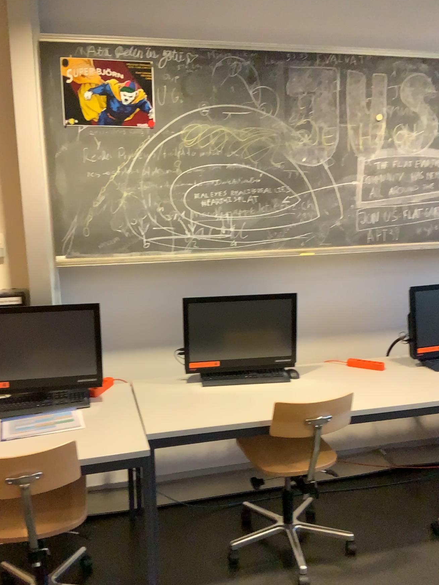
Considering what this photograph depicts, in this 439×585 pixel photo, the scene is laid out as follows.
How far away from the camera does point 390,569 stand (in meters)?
2.34

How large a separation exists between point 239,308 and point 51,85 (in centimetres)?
136

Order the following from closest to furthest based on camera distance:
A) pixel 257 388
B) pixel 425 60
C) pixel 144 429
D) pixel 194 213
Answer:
pixel 144 429, pixel 257 388, pixel 194 213, pixel 425 60

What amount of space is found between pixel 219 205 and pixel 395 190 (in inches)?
39.2

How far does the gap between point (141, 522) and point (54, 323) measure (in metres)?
0.92

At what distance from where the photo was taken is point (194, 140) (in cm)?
263

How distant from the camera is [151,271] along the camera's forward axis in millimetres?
2909

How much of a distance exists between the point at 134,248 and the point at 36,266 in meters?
0.47

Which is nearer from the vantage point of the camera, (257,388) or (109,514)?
(257,388)

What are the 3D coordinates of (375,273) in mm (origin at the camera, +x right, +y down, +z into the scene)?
(945, -114, 3247)

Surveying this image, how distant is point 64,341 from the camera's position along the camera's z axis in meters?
2.39

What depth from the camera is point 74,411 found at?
7.57 feet

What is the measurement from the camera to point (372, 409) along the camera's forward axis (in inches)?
92.8

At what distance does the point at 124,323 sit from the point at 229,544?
1235mm

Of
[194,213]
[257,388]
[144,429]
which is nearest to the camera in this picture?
[144,429]

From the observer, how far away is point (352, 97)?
2.80 meters

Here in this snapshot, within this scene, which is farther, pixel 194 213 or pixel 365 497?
pixel 365 497

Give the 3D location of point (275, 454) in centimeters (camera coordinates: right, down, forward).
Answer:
(25, 73, 240)

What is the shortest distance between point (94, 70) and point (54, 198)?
62 cm

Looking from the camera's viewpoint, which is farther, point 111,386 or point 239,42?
point 239,42

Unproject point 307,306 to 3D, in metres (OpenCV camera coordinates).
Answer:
(0.53, 0.08, 3.19)

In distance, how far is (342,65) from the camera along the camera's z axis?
2753mm

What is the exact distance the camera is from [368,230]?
2924mm
